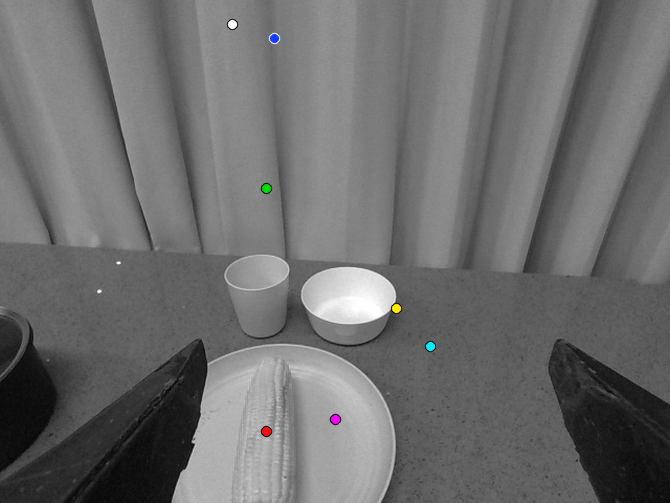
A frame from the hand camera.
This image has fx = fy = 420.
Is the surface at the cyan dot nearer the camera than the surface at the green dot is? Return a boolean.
true
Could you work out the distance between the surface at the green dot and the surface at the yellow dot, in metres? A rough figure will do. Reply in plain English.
Close to 0.26 m.
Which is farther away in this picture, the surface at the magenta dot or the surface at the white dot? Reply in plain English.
I'd go with the surface at the white dot.
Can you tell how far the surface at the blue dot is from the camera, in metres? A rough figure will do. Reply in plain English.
Close to 0.52 m.
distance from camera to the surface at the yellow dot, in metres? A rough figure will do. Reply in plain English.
0.57 m, roughly.
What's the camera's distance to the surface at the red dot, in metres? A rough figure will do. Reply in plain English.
It's roughly 0.33 m from the lens.
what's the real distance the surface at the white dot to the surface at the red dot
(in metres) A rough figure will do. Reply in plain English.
Somewhere around 0.45 m.
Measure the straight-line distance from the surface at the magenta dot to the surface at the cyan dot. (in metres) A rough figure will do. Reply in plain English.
Just about 0.16 m.
